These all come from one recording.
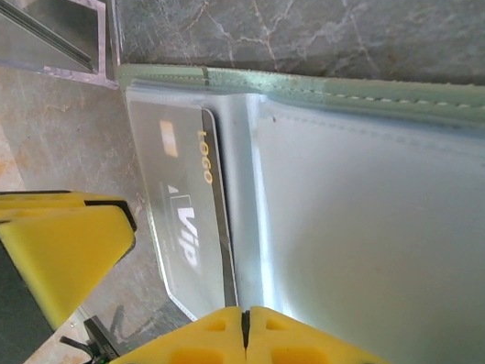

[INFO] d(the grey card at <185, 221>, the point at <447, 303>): 8.1 centimetres
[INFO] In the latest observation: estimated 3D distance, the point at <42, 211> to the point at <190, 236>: 4.9 centimetres
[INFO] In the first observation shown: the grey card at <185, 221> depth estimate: 12.1 centimetres
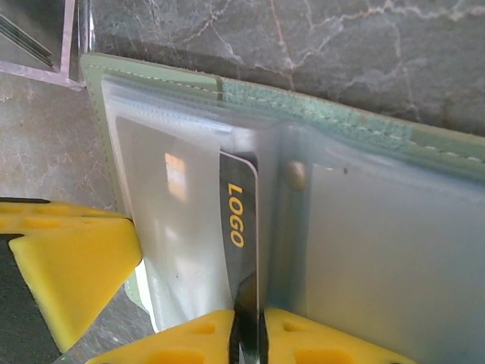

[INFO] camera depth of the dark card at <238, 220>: 7.8 centimetres
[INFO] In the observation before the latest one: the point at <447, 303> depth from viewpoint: 6.2 centimetres
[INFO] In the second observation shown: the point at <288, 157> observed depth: 7.1 centimetres
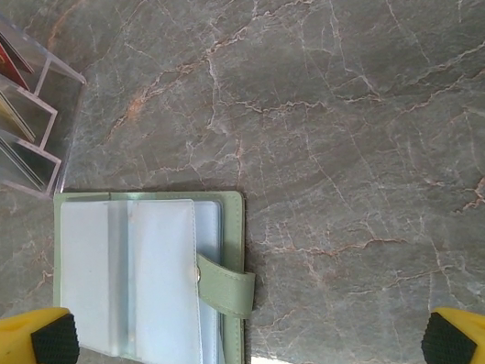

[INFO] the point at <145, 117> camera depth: 22.5 centimetres
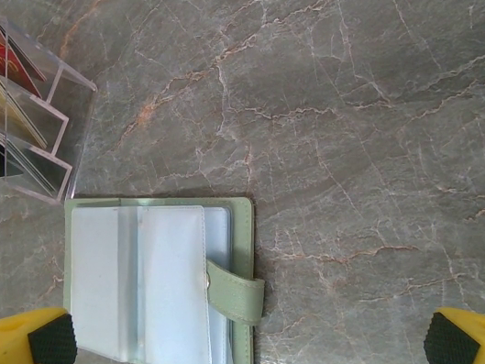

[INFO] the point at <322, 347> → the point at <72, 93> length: 23.8 centimetres
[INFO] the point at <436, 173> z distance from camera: 14.2 centimetres
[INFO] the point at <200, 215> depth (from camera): 18.3 centimetres
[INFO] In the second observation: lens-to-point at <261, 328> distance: 8.4 centimetres
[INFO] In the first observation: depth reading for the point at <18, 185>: 57.7 centimetres
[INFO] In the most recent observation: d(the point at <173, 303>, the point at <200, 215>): 5.4 centimetres
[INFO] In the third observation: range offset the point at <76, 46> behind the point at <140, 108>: 3.6 centimetres
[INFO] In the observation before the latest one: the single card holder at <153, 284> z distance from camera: 20.2 centimetres
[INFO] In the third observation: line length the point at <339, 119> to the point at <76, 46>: 20.7 centimetres
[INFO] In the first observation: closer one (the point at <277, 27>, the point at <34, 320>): The point at <277, 27>
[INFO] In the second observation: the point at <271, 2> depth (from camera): 7.2 centimetres
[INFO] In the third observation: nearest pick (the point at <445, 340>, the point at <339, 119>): The point at <445, 340>
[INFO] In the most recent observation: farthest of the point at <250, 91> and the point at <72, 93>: The point at <72, 93>
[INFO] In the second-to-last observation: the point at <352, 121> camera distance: 15.9 centimetres
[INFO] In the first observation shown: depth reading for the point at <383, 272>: 7.0 centimetres
